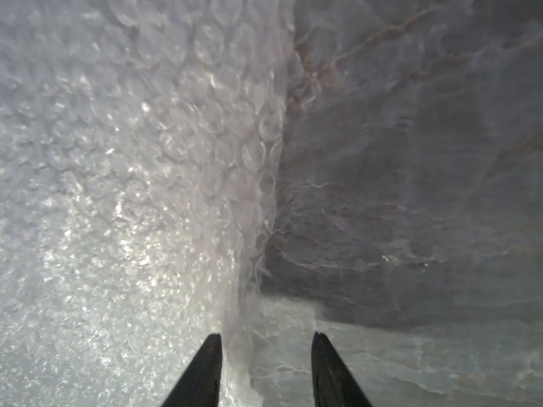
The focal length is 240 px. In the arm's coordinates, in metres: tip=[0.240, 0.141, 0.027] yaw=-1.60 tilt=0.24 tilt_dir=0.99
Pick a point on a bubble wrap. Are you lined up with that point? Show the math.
Bubble wrap: pixel (99, 115)
Going straight down, the gripper lands at: (274, 315)
Offset right in the picture ≈ -0.068 m
Offset up in the picture ≈ 0.081 m
Picture right, in the arm's axes = (cos(yaw), sin(yaw)) = (cos(-1.60), sin(-1.60)) = (-0.029, -1.000)
Picture up, in the arm's axes = (-sin(yaw), cos(yaw)) = (1.000, -0.029)
Move = offset right × picture right + offset up × picture up = -0.068 × (-0.029, -1.000) + 0.081 × (1.000, -0.029) = (0.083, 0.066) m
New position = tip + move = (0.240, 0.141) + (0.083, 0.066) = (0.323, 0.207) m
Distance to move = √(0.083² + 0.066²) = 0.106 m
Lined up (within 0.02 m)? 0.106 ≥ 0.02, so no
